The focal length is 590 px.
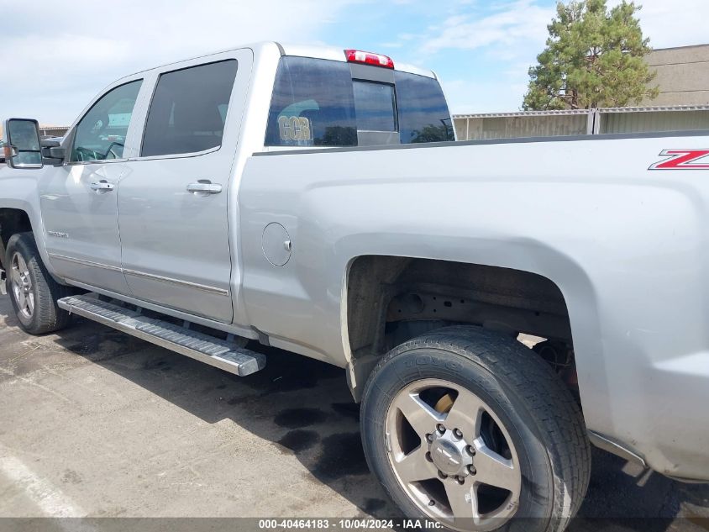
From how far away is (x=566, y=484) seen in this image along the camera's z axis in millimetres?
2007

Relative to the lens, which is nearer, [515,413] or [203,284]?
[515,413]

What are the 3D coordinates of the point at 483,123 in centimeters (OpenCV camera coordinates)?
(460, -510, 2106)

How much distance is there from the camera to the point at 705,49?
110 feet

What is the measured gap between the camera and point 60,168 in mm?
4467

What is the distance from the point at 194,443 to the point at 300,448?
0.61 m

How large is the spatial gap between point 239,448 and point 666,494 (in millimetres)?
2189

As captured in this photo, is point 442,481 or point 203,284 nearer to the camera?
point 442,481

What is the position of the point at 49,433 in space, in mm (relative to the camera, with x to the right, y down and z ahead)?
(-1823, 998, 3525)

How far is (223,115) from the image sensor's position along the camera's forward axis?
3317 millimetres

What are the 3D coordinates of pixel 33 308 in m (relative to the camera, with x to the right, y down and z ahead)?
(-2.86, 0.38, 5.25)

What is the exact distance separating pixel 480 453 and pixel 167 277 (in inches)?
84.4

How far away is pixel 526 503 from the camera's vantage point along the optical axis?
2070 millimetres

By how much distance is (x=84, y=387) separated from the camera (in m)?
4.19

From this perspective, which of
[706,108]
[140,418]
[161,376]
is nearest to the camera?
[140,418]

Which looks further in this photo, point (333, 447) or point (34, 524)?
point (333, 447)

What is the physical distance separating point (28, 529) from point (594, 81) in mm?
31318

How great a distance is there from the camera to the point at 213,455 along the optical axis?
3.24 metres

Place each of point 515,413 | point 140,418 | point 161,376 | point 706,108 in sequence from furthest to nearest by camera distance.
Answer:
point 706,108, point 161,376, point 140,418, point 515,413

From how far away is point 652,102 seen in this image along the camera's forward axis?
1285 inches

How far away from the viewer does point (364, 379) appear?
2.79 meters

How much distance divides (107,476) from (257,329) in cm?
107

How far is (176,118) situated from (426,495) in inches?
103
